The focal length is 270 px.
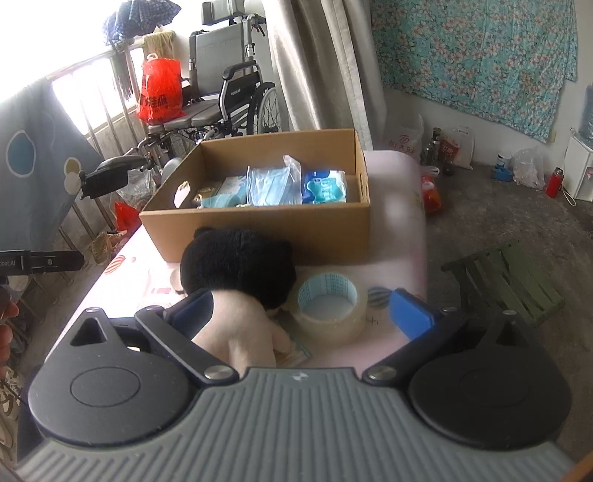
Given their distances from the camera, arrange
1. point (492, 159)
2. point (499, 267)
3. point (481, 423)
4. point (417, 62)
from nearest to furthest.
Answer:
point (481, 423), point (499, 267), point (417, 62), point (492, 159)

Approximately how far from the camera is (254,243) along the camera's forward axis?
364 mm

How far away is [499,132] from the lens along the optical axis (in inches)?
54.61

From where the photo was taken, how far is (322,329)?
34.9 centimetres

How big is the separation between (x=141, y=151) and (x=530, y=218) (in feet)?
6.828

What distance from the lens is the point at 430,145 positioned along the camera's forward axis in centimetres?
146.8

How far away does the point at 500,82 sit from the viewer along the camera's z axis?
1.179m

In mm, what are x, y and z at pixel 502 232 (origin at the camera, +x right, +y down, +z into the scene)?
(995, 31, 1114)

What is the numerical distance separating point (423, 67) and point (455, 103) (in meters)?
0.295

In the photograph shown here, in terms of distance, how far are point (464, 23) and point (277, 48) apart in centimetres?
111.6

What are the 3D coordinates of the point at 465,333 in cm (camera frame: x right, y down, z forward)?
(5.3, 3.5, 7.4)

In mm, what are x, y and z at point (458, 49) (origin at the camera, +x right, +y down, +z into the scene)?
(892, -1006, 1151)

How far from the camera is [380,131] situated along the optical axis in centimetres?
108.8

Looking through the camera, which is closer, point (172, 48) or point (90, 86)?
point (90, 86)

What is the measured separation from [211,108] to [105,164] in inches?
22.61

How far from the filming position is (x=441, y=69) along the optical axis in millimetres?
1269

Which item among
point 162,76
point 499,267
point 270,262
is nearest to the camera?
point 270,262

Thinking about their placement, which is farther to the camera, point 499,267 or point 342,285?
point 499,267

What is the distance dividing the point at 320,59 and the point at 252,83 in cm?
55.5

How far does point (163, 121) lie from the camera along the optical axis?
1.182 meters

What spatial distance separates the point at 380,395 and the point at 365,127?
108.2 centimetres

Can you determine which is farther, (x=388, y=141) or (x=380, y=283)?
(x=388, y=141)

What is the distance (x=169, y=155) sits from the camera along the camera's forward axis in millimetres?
1483
